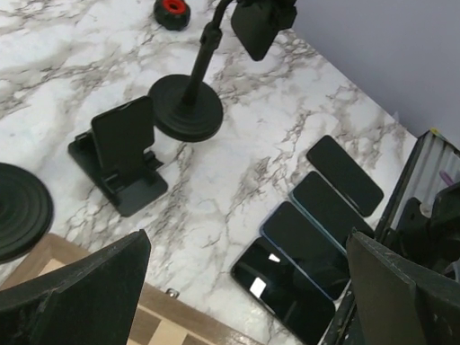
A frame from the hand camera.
### Sideways distance, fingertips to the black phone at (302, 243) (centimeters)? Count right as positive.
6.3

### How far away from the fingertips is the black stand at (109, 153) (centimeters)?
27.0

### How far is it, along the gripper's heading, from the fingertips to the black phone at (302, 243) (centimeters)?
18.7

